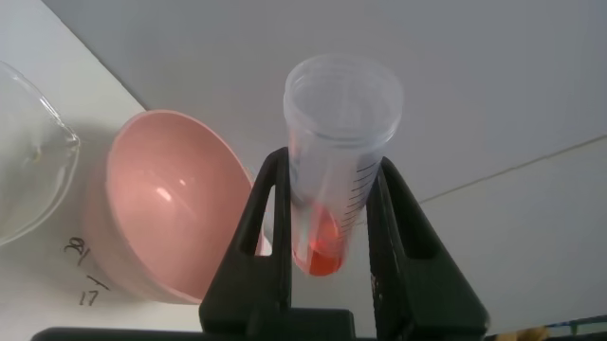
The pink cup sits 10 inches from the camera.
